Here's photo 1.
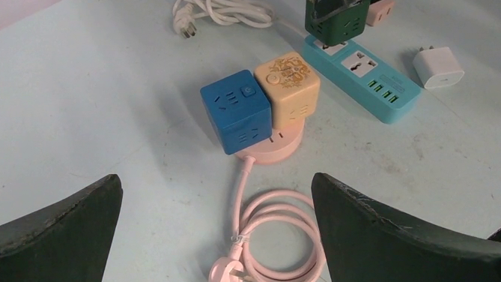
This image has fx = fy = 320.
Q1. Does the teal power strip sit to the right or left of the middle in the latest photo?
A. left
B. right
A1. B

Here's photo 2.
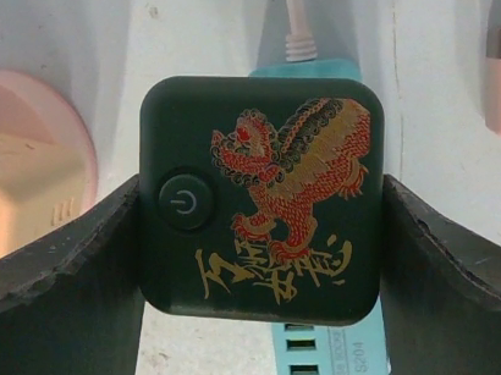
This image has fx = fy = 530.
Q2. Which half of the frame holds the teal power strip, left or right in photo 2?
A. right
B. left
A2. A

